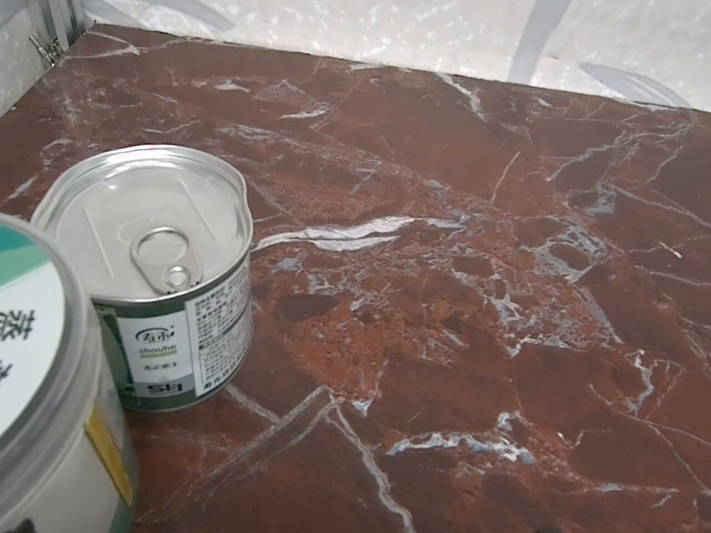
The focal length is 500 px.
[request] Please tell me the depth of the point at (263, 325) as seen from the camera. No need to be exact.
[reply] 9 in
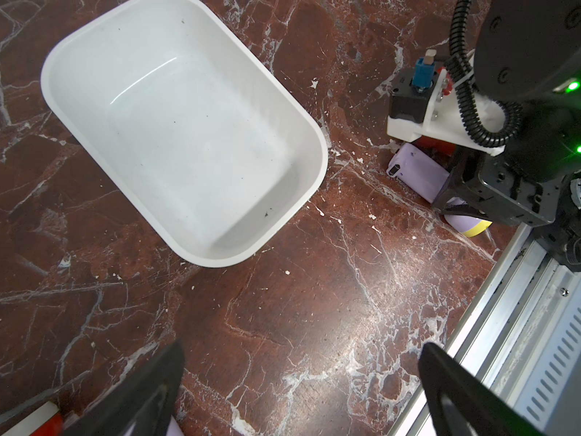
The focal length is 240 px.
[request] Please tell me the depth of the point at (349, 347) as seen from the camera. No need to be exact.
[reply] 10 in
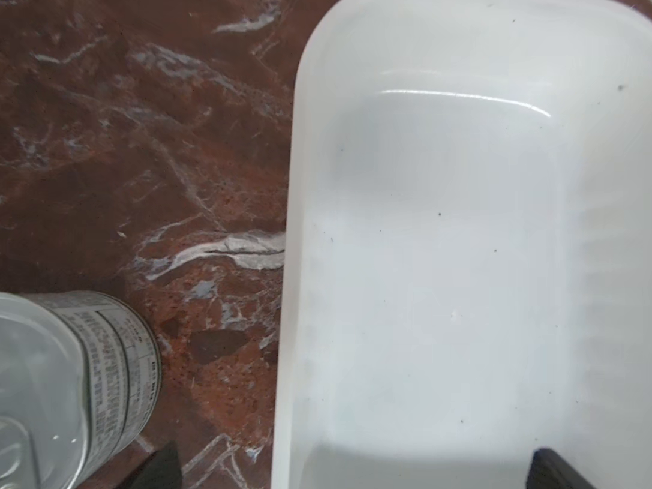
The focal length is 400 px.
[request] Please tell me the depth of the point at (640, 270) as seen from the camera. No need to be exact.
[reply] 7 in
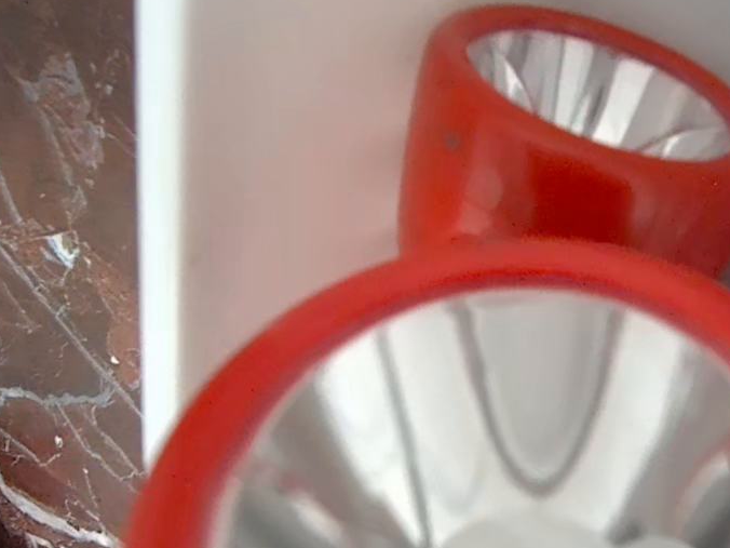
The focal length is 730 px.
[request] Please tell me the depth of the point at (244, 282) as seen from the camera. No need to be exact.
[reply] 4 in
